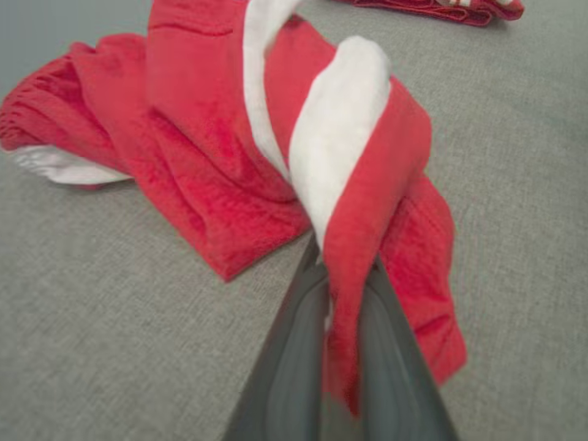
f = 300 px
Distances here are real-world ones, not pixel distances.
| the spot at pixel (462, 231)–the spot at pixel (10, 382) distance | 172 mm |
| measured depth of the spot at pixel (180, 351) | 106 mm |
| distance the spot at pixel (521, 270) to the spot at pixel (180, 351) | 129 mm |
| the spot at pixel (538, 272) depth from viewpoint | 108 mm |
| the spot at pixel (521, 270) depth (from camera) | 109 mm |
